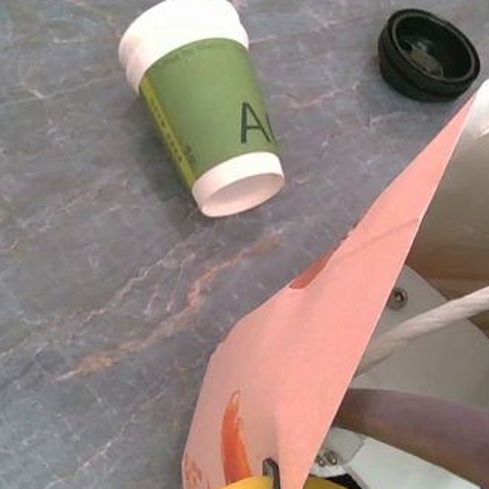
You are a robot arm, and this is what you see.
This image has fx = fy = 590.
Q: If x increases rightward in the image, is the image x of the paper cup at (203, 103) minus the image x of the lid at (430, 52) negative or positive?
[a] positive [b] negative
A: b
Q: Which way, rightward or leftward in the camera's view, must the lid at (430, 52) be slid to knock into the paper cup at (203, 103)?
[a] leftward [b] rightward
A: a
